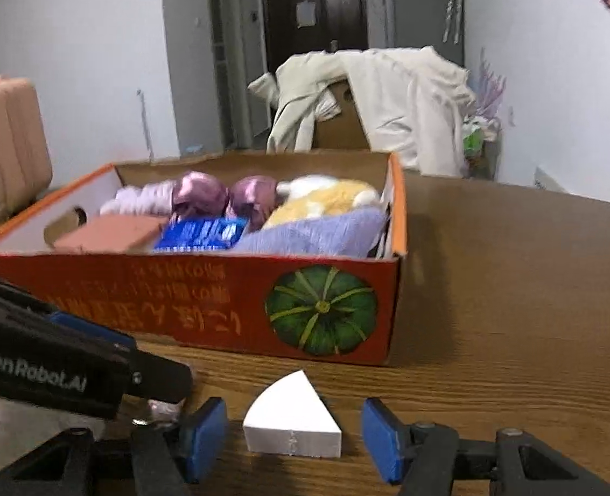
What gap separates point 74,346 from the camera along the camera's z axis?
9.6 centimetres

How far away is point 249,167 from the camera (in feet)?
1.355

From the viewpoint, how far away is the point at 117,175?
44.6 cm

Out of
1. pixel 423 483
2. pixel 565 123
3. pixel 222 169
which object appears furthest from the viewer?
pixel 565 123

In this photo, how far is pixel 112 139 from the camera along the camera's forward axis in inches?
108.73

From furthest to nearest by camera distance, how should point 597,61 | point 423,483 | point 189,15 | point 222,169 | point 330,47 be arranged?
point 330,47 > point 189,15 > point 597,61 > point 222,169 > point 423,483

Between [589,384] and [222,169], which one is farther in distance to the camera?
[222,169]

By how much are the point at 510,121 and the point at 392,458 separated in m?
1.861

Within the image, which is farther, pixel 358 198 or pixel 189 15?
pixel 189 15

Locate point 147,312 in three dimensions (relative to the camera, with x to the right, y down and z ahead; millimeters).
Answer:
(-97, 38, 232)

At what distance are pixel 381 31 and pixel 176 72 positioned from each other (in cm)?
252.5

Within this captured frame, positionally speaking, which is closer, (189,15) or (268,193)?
(268,193)

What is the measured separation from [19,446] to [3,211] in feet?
1.724

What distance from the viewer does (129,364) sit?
11.5 centimetres

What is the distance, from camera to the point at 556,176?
1.097 metres

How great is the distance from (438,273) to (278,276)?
6.47 inches

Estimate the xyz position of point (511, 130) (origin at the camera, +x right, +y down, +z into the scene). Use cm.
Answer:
(90.8, -55.6, 156.9)

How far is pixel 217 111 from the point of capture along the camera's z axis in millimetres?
3396

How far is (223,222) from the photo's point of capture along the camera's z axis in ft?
1.118

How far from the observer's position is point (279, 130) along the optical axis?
104.9 cm

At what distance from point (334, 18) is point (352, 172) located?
4481 millimetres

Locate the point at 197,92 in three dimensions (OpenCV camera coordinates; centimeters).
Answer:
(-84.1, -126.7, 297.3)

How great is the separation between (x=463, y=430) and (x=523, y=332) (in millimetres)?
102
